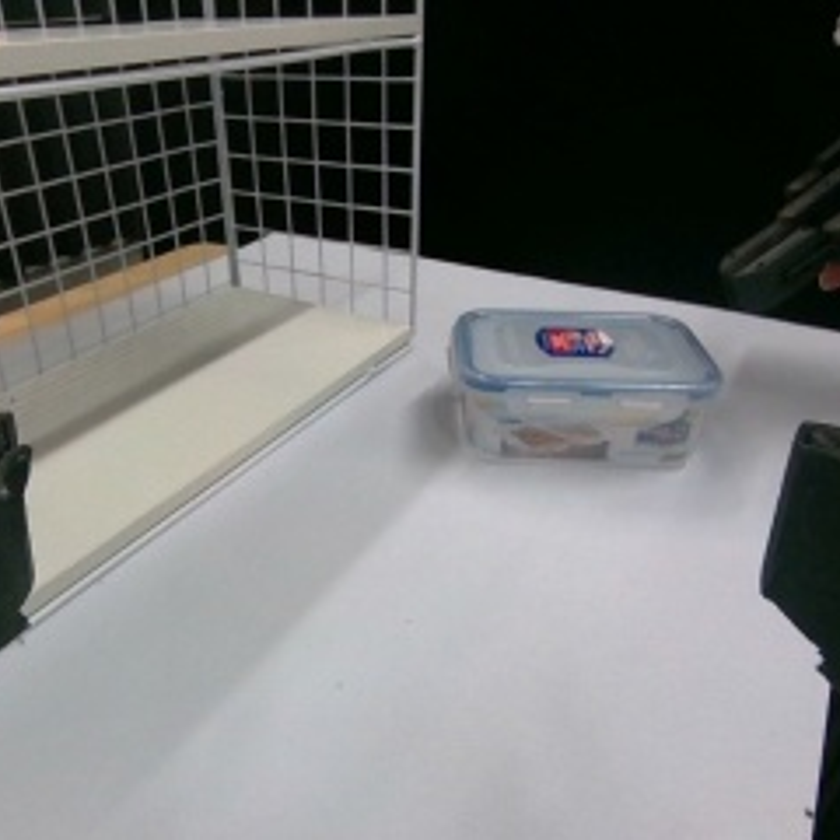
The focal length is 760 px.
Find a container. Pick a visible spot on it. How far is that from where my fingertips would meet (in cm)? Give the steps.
Where the fingertips would meet: pixel (390, 470), depth ≈ 11.4 cm
Container: pixel (582, 376), depth ≈ 35.9 cm
Ahead = object depth - fingertip depth = 35.9 - 11.4 = 24.5 cm
Right of the fingertips ≈ 11.2 cm
Down from the fingertips ≈ -2.9 cm
Total distance = sqrt(ahead^2 + right^2 + down^2) = sqrt(24.5^2 + 11.2^2 + (-2.9)^2) = 27.1 cm
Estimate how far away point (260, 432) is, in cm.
39.5
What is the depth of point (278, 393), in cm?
43.1
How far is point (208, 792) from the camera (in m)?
0.232
